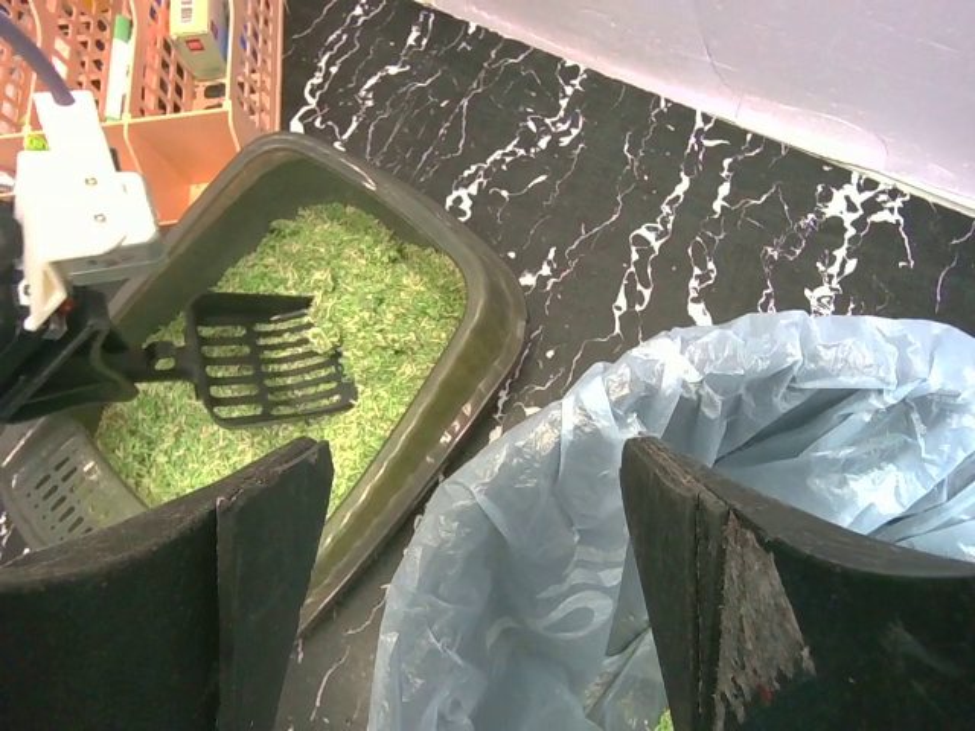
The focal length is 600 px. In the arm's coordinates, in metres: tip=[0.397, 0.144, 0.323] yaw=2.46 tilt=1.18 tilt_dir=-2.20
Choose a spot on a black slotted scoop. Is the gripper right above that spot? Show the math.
Black slotted scoop: pixel (259, 372)
Where the gripper would land: (471, 459)
Gap right in the image ≈ -0.185 m
Gap up in the image ≈ 0.102 m
Image right, in the arm's axes = (cos(yaw), sin(yaw)) = (cos(2.46), sin(2.46)) = (-0.777, 0.630)
Image up, in the arm's axes = (-sin(yaw), cos(yaw)) = (-0.630, -0.777)
Move = gap right × image right + gap up × image up = -0.185 × (-0.777, 0.630) + 0.102 × (-0.630, -0.777) = (0.079, -0.196) m
Goal = tip + move = (0.397, 0.144) + (0.079, -0.196) = (0.476, -0.052) m
Length of the move = √(0.079² + (-0.196)²) = 0.211 m
Lined up (within 0.02 m)? 0.211 ≥ 0.02, so no
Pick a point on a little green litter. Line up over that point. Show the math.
Little green litter: pixel (387, 293)
Where the gripper would land: (471, 459)
Gap right in the image ≈ -0.095 m
Gap up in the image ≈ 0.170 m
Image right, in the arm's axes = (cos(yaw), sin(yaw)) = (cos(2.46), sin(2.46)) = (-0.777, 0.630)
Image up, in the arm's axes = (-sin(yaw), cos(yaw)) = (-0.630, -0.777)
Move = gap right × image right + gap up × image up = -0.095 × (-0.777, 0.630) + 0.170 × (-0.630, -0.777) = (-0.033, -0.192) m
Goal = tip + move = (0.397, 0.144) + (-0.033, -0.192) = (0.364, -0.048) m
Length of the move = √((-0.033)² + (-0.192)²) = 0.195 m
Already lined up (within 0.02 m)? 0.195 ≥ 0.02, so no
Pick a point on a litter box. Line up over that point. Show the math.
Litter box: pixel (285, 171)
Where the gripper would land: (471, 459)
Gap right in the image ≈ -0.160 m
Gap up in the image ≈ 0.243 m
Image right, in the arm's axes = (cos(yaw), sin(yaw)) = (cos(2.46), sin(2.46)) = (-0.777, 0.630)
Image up, in the arm's axes = (-sin(yaw), cos(yaw)) = (-0.630, -0.777)
Move = gap right × image right + gap up × image up = -0.160 × (-0.777, 0.630) + 0.243 × (-0.630, -0.777) = (-0.029, -0.290) m
Goal = tip + move = (0.397, 0.144) + (-0.029, -0.290) = (0.368, -0.146) m
Length of the move = √((-0.029)² + (-0.290)²) = 0.291 m
Already lined up (within 0.02 m)? 0.291 ≥ 0.02, so no
